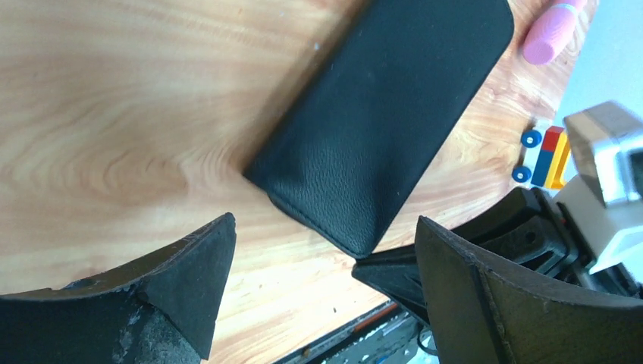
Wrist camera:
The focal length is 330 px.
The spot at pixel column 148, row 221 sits 15.3 cm from the camera.
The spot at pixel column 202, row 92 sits 15.1 cm from the camera.
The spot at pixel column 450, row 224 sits 43.3 cm from the camera.
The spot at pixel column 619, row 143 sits 14.5 cm from the camera.
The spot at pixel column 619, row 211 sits 15.6 cm from the camera.
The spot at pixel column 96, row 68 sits 12.0 cm from the camera.
